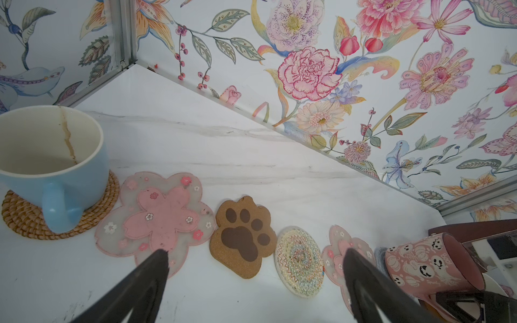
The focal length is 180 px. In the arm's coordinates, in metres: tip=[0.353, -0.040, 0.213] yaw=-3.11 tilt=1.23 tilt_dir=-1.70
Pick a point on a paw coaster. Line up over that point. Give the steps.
Paw coaster: at (243, 241)
Spot straight below the gripper: (189, 304)
Gap right in the image ≈ 0.068 m
Gap up in the image ≈ 0.080 m
Image right, in the arm's axes = (cos(yaw), sin(yaw)) = (cos(-3.11), sin(-3.11)) = (-1.000, -0.032)
Image up, in the arm's axes = (-sin(yaw), cos(yaw)) = (0.032, -1.000)
Move = gap right * image right + gap up * image up = 0.068 * (-1.000, -0.032) + 0.080 * (0.032, -1.000) = (-0.065, -0.082) m
New position = tip + move = (0.353, -0.040) + (-0.065, -0.082) = (0.288, -0.122) m
Distance to move = sqrt((-0.065)^2 + (-0.082)^2) = 0.105 m
Lined up already (within 0.02 m)? 0.105 >= 0.02, so no
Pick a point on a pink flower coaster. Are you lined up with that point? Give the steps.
Pink flower coaster: at (162, 218)
Spot straight below the gripper: (189, 304)
Gap right in the image ≈ -0.062 m
Gap up in the image ≈ 0.096 m
Image right, in the arm's axes = (cos(yaw), sin(yaw)) = (cos(-3.11), sin(-3.11)) = (-1.000, -0.032)
Image up, in the arm's axes = (-sin(yaw), cos(yaw)) = (0.032, -1.000)
Move = gap right * image right + gap up * image up = -0.062 * (-1.000, -0.032) + 0.096 * (0.032, -1.000) = (0.065, -0.094) m
New position = tip + move = (0.353, -0.040) + (0.065, -0.094) = (0.418, -0.134) m
Distance to move = sqrt(0.065^2 + (-0.094)^2) = 0.114 m
Lined up (within 0.02 m)? 0.114 >= 0.02, so no
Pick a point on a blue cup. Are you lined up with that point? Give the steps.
Blue cup: at (62, 174)
Spot straight below the gripper: (189, 304)
Gap right in the image ≈ -0.147 m
Gap up in the image ≈ 0.075 m
Image right, in the arm's axes = (cos(yaw), sin(yaw)) = (cos(-3.11), sin(-3.11)) = (-1.000, -0.032)
Image up, in the arm's axes = (-sin(yaw), cos(yaw)) = (0.032, -1.000)
Move = gap right * image right + gap up * image up = -0.147 * (-1.000, -0.032) + 0.075 * (0.032, -1.000) = (0.149, -0.070) m
New position = tip + move = (0.353, -0.040) + (0.149, -0.070) = (0.502, -0.110) m
Distance to move = sqrt(0.149^2 + (-0.070)^2) = 0.165 m
Lined up (within 0.02 m)? 0.165 >= 0.02, so no
